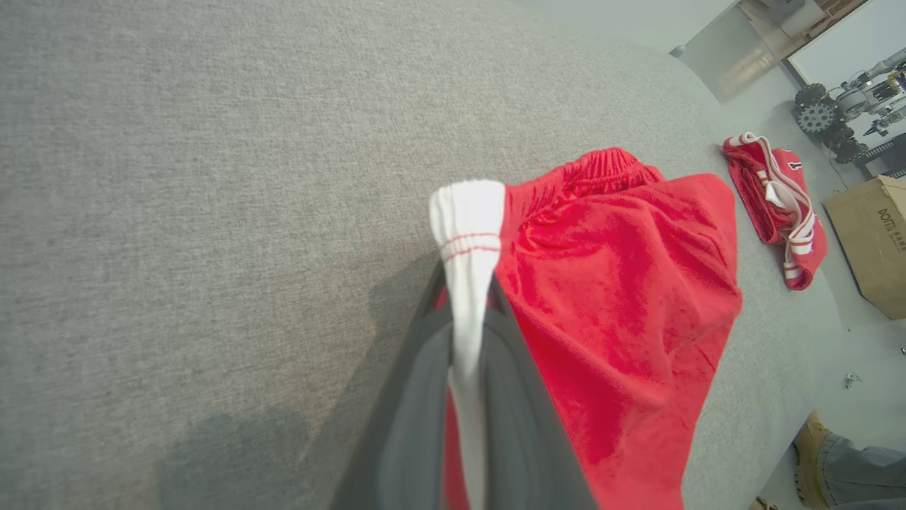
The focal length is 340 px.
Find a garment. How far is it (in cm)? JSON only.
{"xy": [766, 171], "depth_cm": 35.9}
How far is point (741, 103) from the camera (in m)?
1.97
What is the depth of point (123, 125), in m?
0.13
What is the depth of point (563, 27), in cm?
35.1
